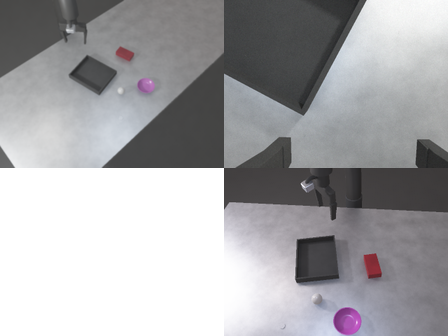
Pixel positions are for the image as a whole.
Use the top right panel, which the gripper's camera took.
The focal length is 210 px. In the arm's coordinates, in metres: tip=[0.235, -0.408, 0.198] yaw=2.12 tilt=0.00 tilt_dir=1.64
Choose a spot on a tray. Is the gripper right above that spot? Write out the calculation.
Tray: pixel (270, 29)
Spot straight below the gripper: (347, 114)
Gap right in the image ≈ -0.100 m
Gap up in the image ≈ 0.110 m
Image right, in the arm's axes = (cos(yaw), sin(yaw)) = (cos(2.12), sin(2.12)) = (-0.522, 0.853)
Image up, in the arm's axes = (-sin(yaw), cos(yaw)) = (-0.853, -0.522)
Move = gap right × image right + gap up × image up = -0.100 × (-0.522, 0.853) + 0.110 × (-0.853, -0.522) = (-0.042, -0.143) m
Goal = tip + move = (0.235, -0.408) + (-0.042, -0.143) = (0.193, -0.551) m
Distance to move = √((-0.042)² + (-0.143)²) = 0.149 m
Lined up (within 0.02 m)? 0.149 ≥ 0.02, so no
